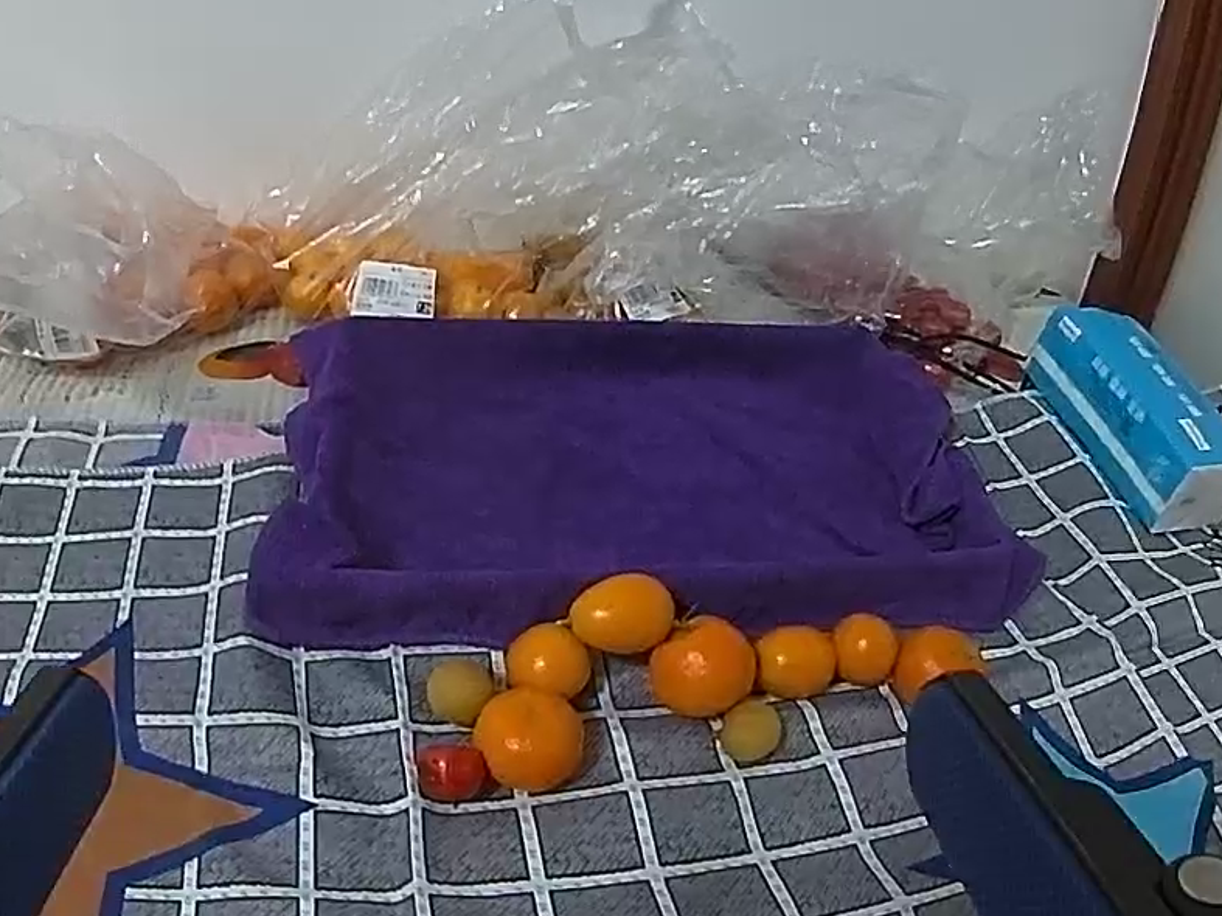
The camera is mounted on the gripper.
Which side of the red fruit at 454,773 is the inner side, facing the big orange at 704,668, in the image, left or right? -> Right.
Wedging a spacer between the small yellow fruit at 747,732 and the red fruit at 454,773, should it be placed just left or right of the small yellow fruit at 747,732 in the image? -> Left.
